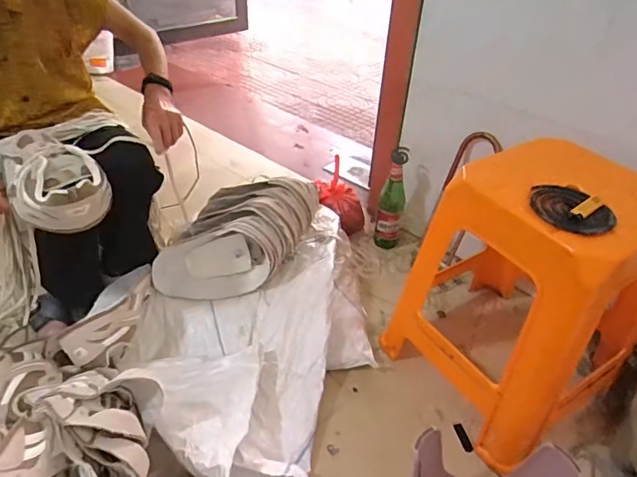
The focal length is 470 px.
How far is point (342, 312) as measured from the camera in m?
1.10

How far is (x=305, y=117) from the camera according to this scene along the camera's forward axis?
219.0cm

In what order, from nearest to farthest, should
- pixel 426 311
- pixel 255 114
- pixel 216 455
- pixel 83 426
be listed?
pixel 83 426 < pixel 216 455 < pixel 426 311 < pixel 255 114

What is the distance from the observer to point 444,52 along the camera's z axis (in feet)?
3.72

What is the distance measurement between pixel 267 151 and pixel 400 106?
775 millimetres

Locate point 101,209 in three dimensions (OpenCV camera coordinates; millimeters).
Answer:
(-399, -53, 867)

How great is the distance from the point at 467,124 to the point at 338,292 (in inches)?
22.38

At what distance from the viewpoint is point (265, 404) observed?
945 mm

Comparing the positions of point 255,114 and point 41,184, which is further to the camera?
point 255,114

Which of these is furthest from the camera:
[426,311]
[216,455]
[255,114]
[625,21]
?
[255,114]

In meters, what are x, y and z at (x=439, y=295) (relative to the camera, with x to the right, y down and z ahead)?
(0.310, 0.145, 1.203)

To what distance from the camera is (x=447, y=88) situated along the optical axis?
1.19 meters

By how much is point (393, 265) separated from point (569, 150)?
0.63 meters

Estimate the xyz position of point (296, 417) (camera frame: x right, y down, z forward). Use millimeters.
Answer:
(-44, 355, 934)

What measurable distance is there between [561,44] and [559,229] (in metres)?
0.63

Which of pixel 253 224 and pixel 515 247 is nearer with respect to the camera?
pixel 515 247

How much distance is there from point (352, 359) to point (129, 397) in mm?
449

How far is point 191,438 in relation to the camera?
831mm

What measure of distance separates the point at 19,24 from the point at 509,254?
1.02 metres

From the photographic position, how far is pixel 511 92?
1.15m

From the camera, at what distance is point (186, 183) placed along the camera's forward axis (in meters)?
1.44

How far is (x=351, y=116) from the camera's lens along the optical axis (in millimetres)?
2194

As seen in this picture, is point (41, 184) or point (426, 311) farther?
point (426, 311)
